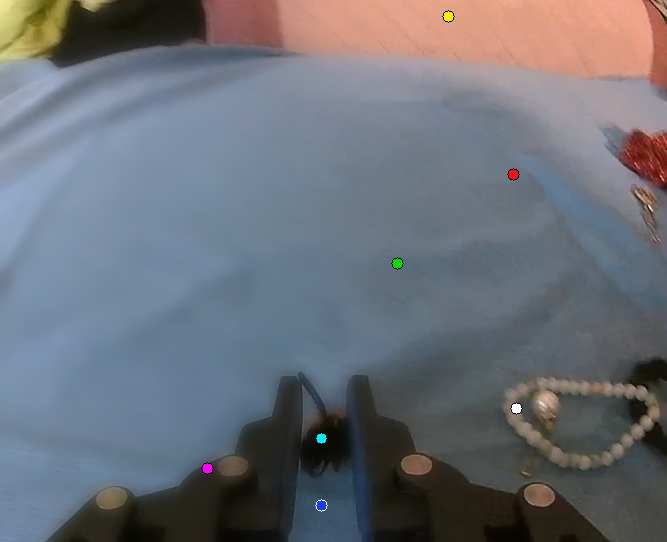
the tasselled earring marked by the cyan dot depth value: 0.127 m
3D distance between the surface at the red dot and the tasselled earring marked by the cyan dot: 0.222 m
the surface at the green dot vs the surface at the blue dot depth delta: 0.078 m
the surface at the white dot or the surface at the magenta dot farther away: The surface at the white dot
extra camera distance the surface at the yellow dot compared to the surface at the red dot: 0.186 m
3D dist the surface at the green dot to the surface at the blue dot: 0.119 m
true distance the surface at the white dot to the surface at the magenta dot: 0.120 m
